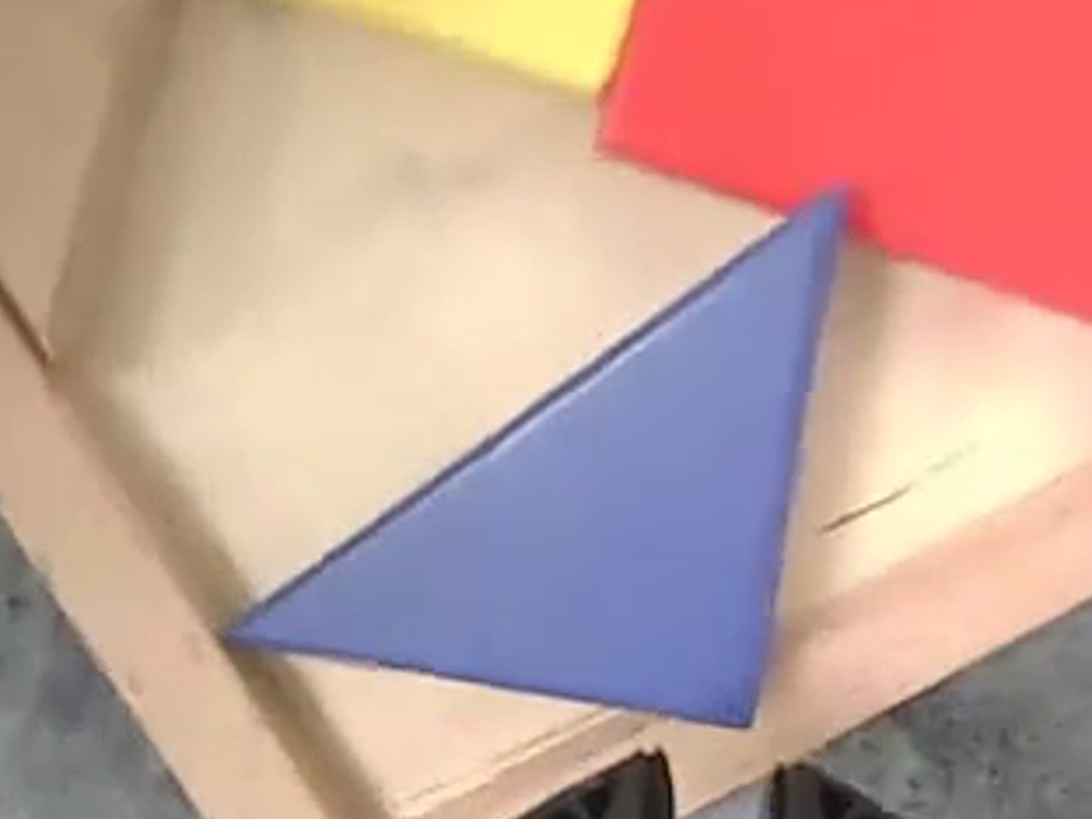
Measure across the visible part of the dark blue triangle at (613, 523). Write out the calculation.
Physical size ≈ 3.7 cm
Edge pixels: (529, 408), (754, 716)
Size in the image = √((754 - 529)² + (716 - 408)²) = 381 px
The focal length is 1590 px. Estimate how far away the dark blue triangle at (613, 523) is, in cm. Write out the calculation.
Distance from the camera = focal length · physical size / size in the image = 1590 · 3.7 / 381 = 15.4 cm
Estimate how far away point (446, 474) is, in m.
0.15
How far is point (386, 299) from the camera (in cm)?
14.8
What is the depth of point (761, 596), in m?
0.15
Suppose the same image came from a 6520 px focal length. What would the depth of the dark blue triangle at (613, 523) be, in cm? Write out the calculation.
Distance from the camera = focal length · physical size / size in the image = 6520 · 3.7 / 381 = 63.3 cm
